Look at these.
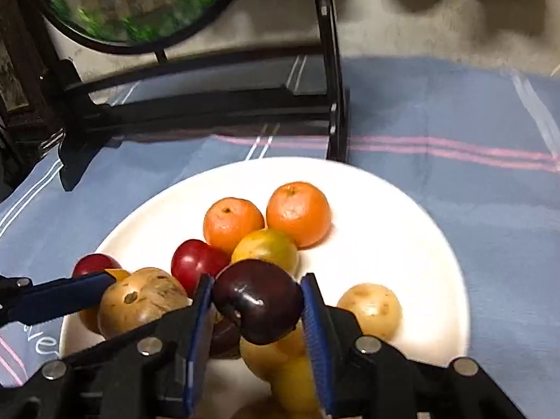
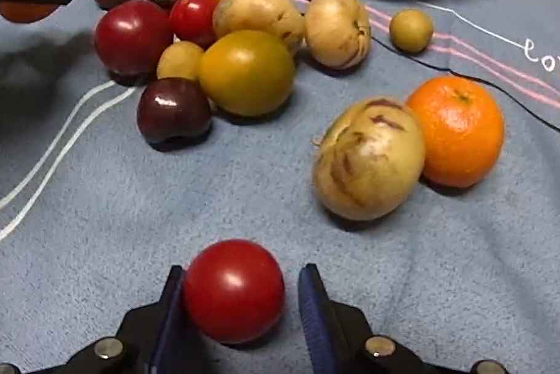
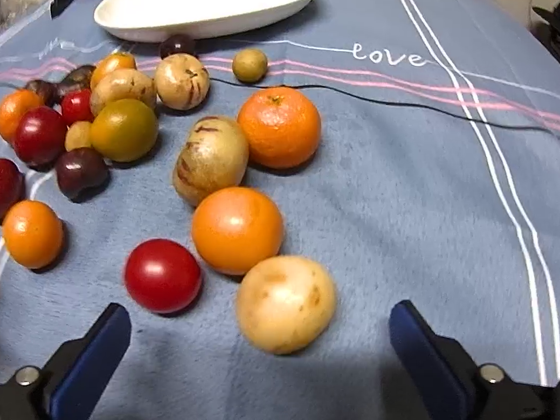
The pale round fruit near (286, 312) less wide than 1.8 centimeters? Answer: no
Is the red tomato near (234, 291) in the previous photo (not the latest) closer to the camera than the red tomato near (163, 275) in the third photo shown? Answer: yes
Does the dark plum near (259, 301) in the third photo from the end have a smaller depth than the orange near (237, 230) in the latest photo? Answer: yes
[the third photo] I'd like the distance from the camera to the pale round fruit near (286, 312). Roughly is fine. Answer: 11 centimeters
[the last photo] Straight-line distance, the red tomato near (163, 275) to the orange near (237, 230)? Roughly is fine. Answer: 3 centimeters
